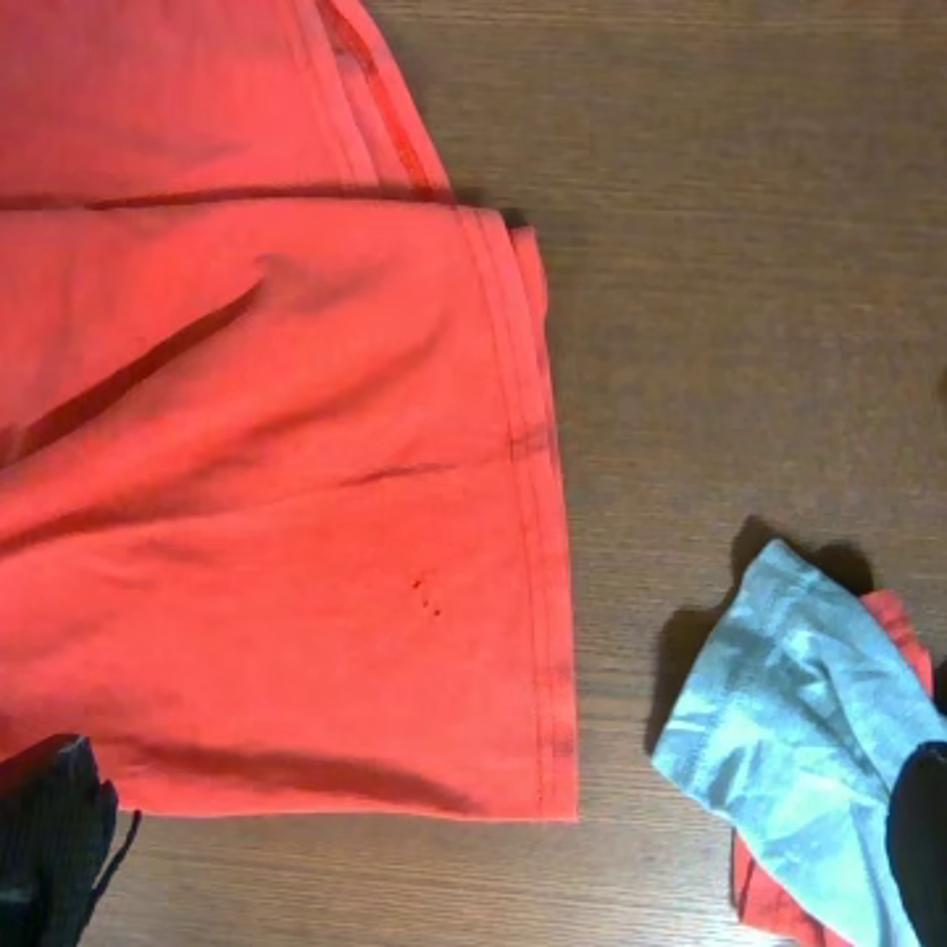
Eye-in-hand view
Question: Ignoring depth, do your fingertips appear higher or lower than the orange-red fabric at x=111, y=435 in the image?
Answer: lower

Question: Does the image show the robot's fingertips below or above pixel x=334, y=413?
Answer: below

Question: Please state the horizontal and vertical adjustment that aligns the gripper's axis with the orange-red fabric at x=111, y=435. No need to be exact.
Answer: 152 millimetres left; 54 millimetres down

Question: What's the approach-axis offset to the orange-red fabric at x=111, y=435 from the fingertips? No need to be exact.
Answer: 236 millimetres

